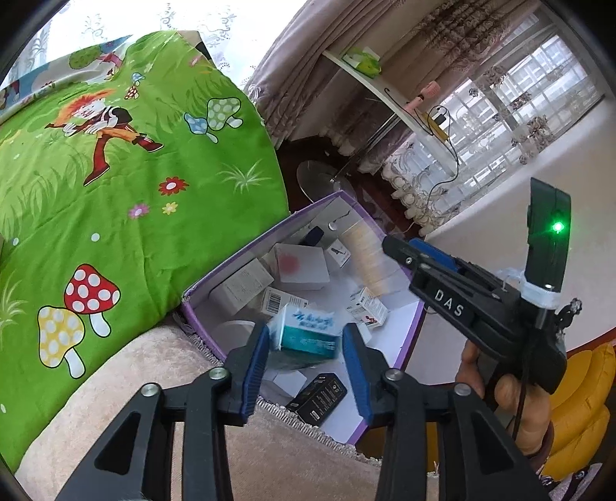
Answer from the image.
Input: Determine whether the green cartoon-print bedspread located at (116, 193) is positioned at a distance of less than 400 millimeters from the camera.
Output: yes
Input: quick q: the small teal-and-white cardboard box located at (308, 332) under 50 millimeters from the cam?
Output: no
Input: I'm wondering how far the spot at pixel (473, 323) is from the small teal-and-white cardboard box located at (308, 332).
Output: 95 millimeters
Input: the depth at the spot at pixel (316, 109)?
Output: 1093 millimeters
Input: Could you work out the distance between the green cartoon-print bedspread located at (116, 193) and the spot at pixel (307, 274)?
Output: 293 millimeters
